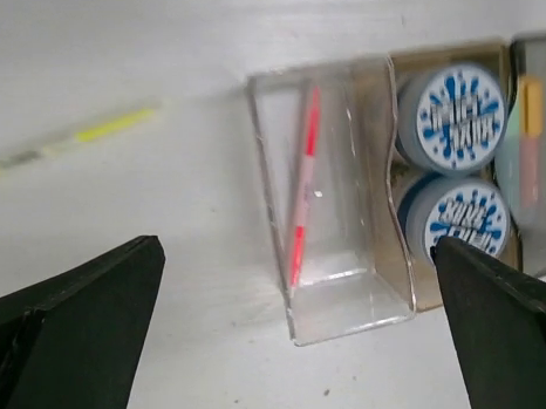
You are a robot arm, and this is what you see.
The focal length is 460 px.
Can you tell me the distance from the gripper's fingers to the thin red pen at 305,177? Answer in centimeters. 17.2cm
